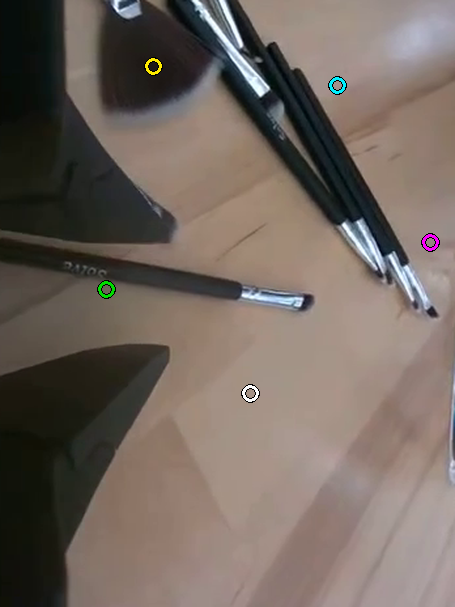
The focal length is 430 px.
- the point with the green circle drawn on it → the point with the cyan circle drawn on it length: 14.7 cm
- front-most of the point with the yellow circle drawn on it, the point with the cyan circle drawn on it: The point with the yellow circle drawn on it
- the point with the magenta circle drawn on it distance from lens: 23.3 cm
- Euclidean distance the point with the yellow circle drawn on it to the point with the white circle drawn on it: 11.0 cm
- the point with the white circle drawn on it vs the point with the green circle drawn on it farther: The point with the white circle drawn on it
